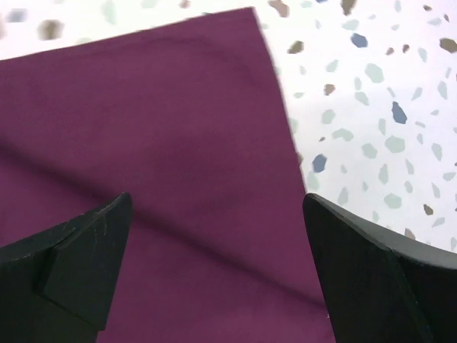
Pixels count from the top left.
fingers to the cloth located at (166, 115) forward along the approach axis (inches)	3.8
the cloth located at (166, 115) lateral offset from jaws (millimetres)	left by 40
